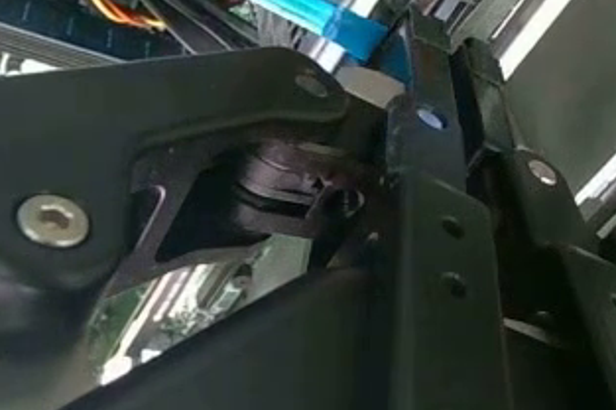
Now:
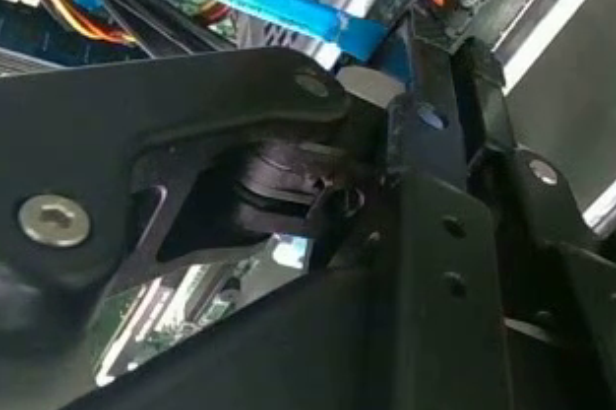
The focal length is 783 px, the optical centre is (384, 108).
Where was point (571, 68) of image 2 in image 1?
[578, 47]
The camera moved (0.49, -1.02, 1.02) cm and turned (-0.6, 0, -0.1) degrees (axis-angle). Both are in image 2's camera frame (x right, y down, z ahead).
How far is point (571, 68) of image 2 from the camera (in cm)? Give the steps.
Match in image 1: (578, 47)
Lens distortion: small
With the camera's turn undone = (578, 47) rotated by (0.6, 0, 0.1) degrees = (578, 39)
Disparity in y = 39 - 68 = -29 px
Pixels from centre = 39 - 108 = -69 px
Depth = (focal length * move down - pixels from centre * move ahead) / disparity = (783 * (-1.02) - (-69) * 1.02) / (-29) = (-798.66 - (-70.38)) / (-29) = -728.28 / (-29) = 25.1 cm
